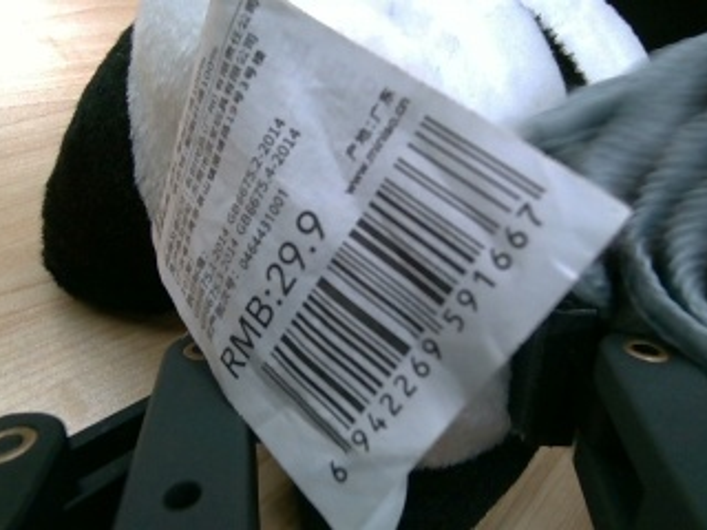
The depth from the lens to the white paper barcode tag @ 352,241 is 6.1 cm.
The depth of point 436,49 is 7.3 cm.
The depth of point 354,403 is 6.4 cm.
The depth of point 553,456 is 19.5 cm.
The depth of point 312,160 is 6.2 cm.
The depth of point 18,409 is 12.9 cm.
